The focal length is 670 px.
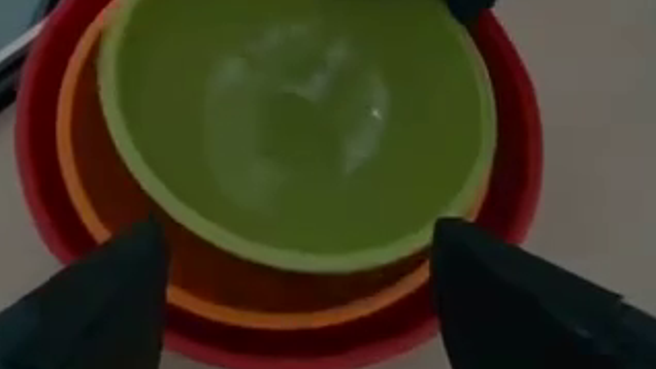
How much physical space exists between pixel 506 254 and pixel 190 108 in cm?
30.0

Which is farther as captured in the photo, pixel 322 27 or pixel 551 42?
pixel 551 42

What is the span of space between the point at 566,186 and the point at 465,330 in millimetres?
394

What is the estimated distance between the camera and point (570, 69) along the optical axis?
1.669ft

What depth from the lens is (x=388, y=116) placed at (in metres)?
0.387

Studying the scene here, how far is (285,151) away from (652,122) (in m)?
0.278

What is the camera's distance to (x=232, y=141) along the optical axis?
379 millimetres

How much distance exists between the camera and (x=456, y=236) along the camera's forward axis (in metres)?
0.102

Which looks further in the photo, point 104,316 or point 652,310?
point 652,310

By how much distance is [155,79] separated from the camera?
357 mm

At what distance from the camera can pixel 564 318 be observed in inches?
2.98

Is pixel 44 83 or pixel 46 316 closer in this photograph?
pixel 46 316

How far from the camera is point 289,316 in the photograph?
0.305m

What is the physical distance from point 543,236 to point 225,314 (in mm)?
237

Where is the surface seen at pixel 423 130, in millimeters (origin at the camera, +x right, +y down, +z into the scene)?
(51, -30, 370)

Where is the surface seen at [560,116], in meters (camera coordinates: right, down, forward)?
(0.162, -0.049, 0.490)

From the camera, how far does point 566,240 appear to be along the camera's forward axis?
450 millimetres

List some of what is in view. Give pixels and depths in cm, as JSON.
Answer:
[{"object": "orange bowl", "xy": [209, 302], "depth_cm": 30.3}]
